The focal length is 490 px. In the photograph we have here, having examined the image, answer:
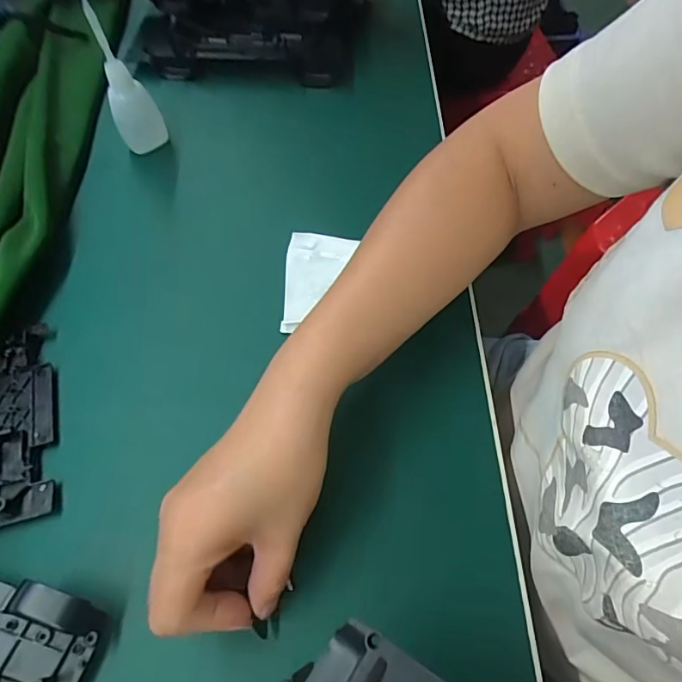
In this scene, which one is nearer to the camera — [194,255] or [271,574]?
[271,574]

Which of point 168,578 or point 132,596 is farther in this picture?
point 132,596

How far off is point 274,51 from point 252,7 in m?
0.07

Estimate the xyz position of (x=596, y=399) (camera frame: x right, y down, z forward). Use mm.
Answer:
(110, 25, 200)

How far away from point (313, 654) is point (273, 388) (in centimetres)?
13.2

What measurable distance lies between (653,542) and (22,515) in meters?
0.30

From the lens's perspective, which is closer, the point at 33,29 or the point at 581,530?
the point at 581,530

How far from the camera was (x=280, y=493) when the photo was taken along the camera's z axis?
0.21m

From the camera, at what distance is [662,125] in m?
0.21

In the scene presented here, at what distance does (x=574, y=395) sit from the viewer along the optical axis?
213 mm

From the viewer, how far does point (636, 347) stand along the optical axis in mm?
187

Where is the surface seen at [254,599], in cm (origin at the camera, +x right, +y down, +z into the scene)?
(-3.9, 11.9, 22.5)

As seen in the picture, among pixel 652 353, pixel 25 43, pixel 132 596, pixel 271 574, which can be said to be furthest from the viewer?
pixel 25 43

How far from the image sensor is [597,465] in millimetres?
195

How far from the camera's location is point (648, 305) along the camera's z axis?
184 millimetres

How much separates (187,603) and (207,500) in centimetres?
4.2

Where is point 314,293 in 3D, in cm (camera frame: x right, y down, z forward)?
(-1.7, -3.2, 33.8)

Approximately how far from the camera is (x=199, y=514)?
19.9 cm

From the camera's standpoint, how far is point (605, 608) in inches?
7.85

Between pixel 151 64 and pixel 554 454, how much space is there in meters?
0.46

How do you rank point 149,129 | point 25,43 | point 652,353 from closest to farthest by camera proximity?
point 652,353 < point 149,129 < point 25,43

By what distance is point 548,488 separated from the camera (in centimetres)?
23.8

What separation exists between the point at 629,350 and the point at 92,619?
267mm
